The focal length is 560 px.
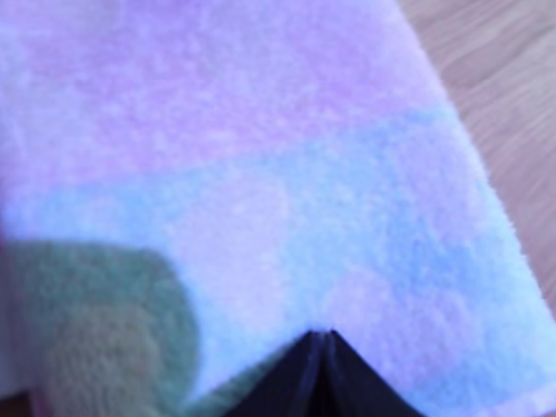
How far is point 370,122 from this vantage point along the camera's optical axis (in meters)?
0.160

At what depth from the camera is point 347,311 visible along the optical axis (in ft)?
0.449

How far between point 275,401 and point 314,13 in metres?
0.119

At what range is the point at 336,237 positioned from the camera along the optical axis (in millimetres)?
143

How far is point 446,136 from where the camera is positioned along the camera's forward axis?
6.52 inches

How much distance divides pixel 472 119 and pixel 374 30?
0.046 m

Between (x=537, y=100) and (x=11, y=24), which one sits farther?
(x=537, y=100)

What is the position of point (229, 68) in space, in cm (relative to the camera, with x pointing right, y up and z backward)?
(-1.3, 3.8, -15.5)

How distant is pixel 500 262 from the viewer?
154mm

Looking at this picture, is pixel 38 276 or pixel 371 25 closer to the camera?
pixel 38 276

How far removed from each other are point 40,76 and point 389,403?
0.109 m

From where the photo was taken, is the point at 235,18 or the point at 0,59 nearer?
the point at 0,59

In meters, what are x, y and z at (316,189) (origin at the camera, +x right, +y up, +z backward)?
(0.010, 0.005, -0.147)

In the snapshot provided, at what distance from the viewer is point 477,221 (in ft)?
0.513

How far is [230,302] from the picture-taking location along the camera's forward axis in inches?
5.13

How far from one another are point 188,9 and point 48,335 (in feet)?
0.307

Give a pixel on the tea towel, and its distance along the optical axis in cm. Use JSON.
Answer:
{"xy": [233, 145], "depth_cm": 14.6}

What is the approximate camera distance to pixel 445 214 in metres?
0.154
